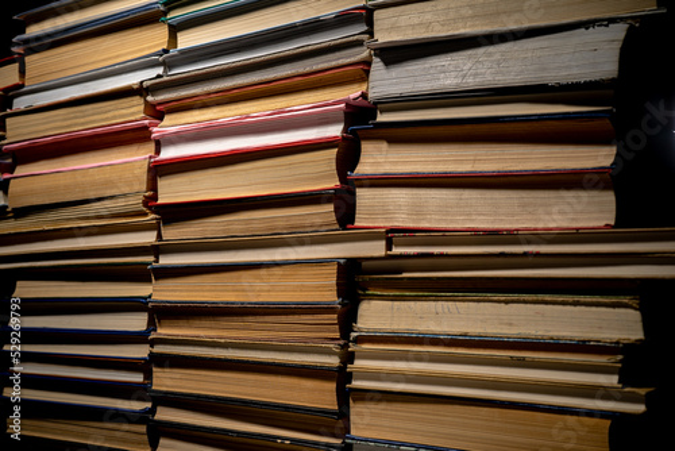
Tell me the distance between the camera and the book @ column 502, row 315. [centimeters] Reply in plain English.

The camera is 32.0 cm from the book @ column 502, row 315.

